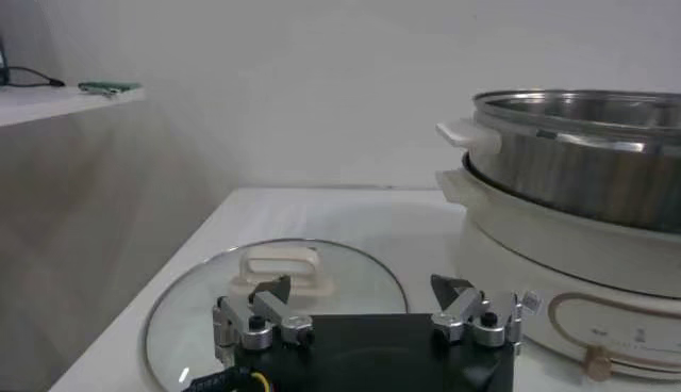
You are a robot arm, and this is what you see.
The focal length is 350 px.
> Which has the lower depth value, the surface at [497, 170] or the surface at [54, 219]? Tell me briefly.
That's the surface at [497, 170].
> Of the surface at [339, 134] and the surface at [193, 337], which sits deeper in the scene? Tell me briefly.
the surface at [339, 134]
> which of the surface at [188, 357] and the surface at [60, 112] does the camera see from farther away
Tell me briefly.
Looks like the surface at [60, 112].
